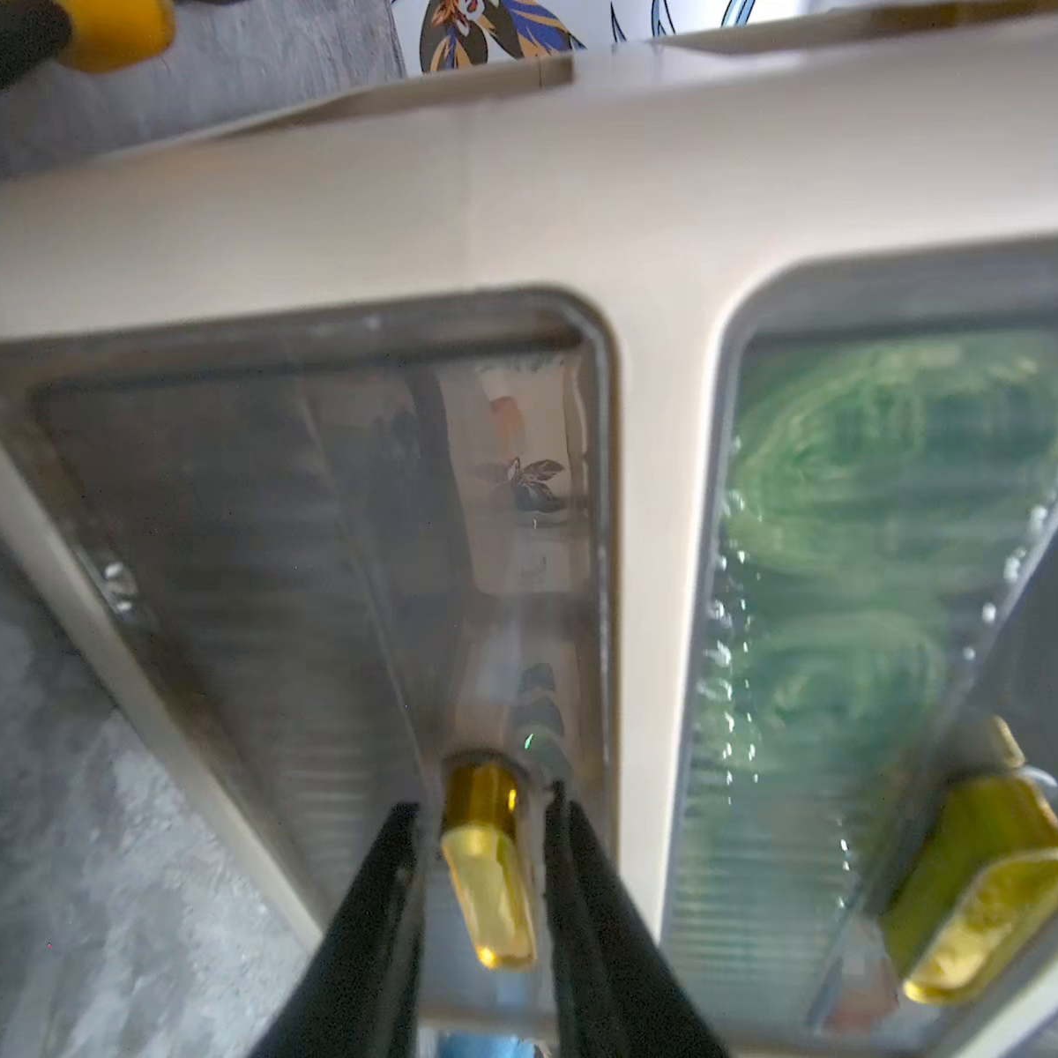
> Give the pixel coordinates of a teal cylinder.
I can't see the teal cylinder here.
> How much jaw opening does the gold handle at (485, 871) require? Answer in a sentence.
The physical width of the gold handle at (485, 871) comes out to 11 mm.
